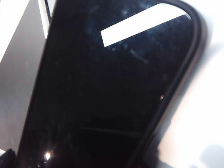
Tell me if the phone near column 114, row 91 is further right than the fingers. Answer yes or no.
Yes.
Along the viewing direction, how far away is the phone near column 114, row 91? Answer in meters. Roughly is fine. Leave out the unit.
0.09
